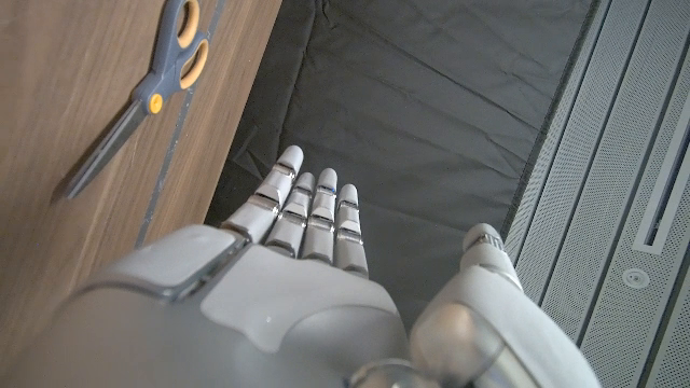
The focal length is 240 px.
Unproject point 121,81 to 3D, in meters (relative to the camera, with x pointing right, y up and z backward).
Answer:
(-0.179, 0.088, -0.188)

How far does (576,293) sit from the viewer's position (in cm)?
114.0

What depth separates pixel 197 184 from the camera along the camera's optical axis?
42.8 centimetres

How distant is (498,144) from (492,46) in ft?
0.85

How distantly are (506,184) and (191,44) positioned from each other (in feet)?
2.81

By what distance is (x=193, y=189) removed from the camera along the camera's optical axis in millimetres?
417

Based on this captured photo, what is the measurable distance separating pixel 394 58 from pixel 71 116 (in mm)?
625

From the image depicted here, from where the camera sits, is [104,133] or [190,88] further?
[190,88]

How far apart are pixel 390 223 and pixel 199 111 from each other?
0.52m

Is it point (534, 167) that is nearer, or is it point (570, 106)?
point (534, 167)

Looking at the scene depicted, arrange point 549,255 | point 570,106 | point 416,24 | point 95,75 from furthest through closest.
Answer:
point 570,106
point 549,255
point 416,24
point 95,75

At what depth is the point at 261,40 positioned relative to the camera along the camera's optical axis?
49.5 cm

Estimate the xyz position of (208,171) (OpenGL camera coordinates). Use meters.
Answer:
(-0.268, 0.054, -0.457)

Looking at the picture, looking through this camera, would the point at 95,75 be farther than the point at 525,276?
No

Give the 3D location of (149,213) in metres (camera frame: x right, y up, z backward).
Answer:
(-0.249, -0.013, -0.298)

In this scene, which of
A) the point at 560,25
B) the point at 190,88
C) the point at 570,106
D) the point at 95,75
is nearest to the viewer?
the point at 95,75

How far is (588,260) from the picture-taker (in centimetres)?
113.5

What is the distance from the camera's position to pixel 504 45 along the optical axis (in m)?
0.70

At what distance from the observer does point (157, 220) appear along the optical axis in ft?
1.07

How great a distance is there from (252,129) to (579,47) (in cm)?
102.1

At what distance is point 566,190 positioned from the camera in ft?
4.30

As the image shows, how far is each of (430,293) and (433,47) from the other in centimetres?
66.6

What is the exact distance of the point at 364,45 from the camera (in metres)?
0.60
